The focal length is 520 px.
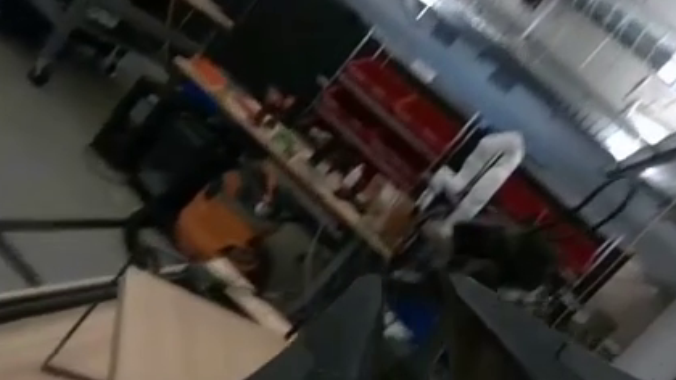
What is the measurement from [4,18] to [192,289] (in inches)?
139.01

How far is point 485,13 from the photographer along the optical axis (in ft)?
14.669

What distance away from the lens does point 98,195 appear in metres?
2.746

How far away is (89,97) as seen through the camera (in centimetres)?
370.4

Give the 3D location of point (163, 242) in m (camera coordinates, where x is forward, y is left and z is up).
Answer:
(2.795, 0.914, -0.278)

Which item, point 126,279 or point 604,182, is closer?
point 126,279

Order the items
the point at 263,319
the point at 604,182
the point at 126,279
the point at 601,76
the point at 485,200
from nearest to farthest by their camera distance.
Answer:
1. the point at 126,279
2. the point at 263,319
3. the point at 485,200
4. the point at 601,76
5. the point at 604,182

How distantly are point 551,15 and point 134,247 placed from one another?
12.020 feet

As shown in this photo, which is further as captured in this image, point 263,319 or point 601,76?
point 601,76

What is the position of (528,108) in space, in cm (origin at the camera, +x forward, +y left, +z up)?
(459.2, -171.0, 72.6)

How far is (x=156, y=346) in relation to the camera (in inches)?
17.44

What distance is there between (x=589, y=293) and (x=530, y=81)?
1985 mm

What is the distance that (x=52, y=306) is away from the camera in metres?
0.605

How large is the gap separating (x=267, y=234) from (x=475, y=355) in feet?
8.937

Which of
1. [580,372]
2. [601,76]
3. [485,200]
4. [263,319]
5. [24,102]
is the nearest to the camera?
[580,372]

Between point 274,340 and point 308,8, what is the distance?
435.8 cm

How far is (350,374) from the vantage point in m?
0.065

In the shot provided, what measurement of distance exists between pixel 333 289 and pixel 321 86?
1.853 m

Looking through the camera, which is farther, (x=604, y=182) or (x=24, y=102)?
(x=604, y=182)

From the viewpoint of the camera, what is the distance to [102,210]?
8.700 ft

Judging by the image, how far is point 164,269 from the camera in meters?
0.822

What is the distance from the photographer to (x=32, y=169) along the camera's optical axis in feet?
8.275

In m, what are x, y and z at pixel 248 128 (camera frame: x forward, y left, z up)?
(3.052, 0.507, 0.353)
